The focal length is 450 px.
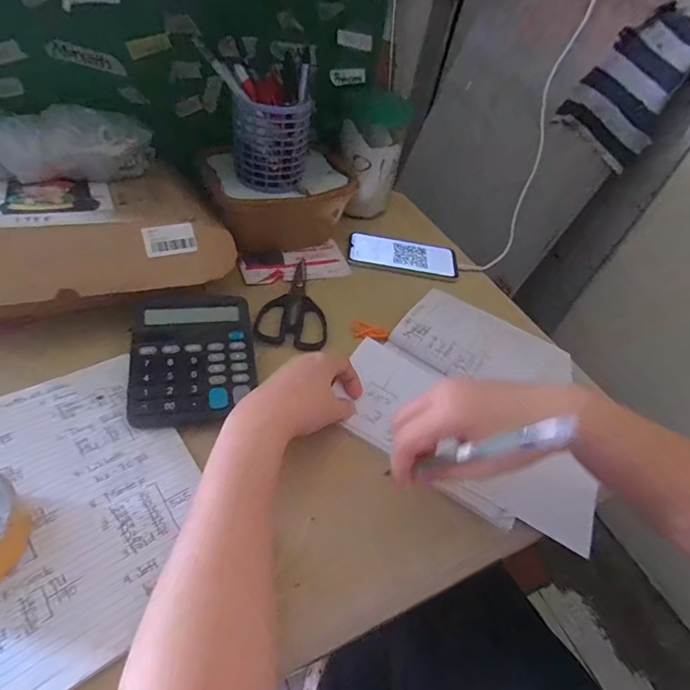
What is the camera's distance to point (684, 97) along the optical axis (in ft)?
2.651

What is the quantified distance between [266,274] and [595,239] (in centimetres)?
84.7

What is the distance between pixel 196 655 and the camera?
0.797ft

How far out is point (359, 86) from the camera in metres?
0.645

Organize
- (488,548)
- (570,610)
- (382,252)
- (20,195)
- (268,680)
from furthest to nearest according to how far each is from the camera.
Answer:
(570,610), (382,252), (20,195), (488,548), (268,680)

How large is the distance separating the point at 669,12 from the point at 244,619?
3.641 ft

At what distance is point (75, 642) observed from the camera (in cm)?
29.1

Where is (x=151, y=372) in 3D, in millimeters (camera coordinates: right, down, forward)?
(-184, 27, 428)

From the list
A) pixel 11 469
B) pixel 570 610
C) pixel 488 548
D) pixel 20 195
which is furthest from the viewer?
pixel 570 610

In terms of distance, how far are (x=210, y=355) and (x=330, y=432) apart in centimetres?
14.3

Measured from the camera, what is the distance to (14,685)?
0.271m

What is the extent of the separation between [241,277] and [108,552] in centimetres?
34.1

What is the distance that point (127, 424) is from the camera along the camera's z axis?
40.4cm

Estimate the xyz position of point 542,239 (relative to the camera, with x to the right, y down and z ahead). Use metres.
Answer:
(0.484, -0.259, 1.102)

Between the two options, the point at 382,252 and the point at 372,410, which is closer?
the point at 372,410

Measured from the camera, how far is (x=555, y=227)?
1073mm

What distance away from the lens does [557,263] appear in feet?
3.742

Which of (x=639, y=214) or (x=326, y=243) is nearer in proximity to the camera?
(x=326, y=243)

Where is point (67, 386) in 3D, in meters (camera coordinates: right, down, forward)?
(-0.257, 0.039, 0.416)

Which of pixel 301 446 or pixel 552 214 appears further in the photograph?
pixel 552 214

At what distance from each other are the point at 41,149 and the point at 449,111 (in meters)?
1.015

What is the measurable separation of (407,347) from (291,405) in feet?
0.657

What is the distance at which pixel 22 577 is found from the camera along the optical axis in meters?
0.309
